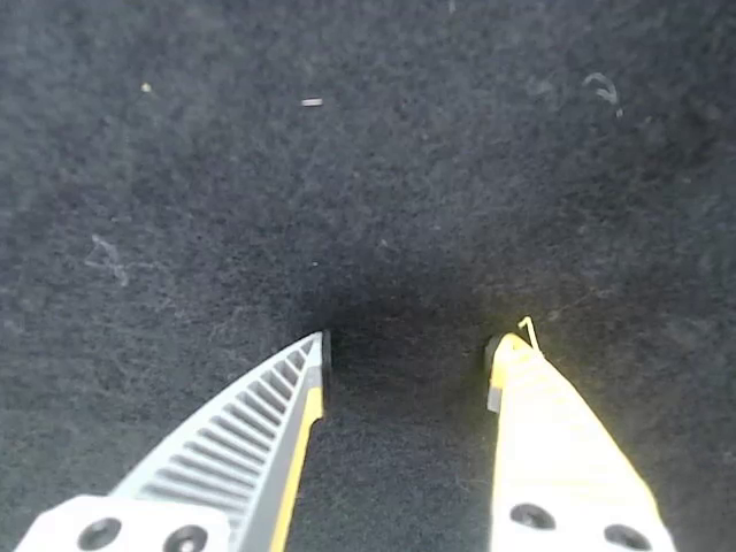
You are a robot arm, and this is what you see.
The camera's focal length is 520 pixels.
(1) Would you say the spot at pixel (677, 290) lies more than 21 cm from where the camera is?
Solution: No.
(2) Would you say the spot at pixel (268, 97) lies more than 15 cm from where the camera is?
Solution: No.
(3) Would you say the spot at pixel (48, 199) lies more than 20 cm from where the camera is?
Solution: No.
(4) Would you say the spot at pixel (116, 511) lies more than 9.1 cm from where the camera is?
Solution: No.
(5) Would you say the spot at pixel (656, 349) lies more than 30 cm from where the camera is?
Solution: No.
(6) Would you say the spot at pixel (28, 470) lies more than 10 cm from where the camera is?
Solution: Yes.
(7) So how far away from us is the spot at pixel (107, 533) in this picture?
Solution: 6.9 cm.
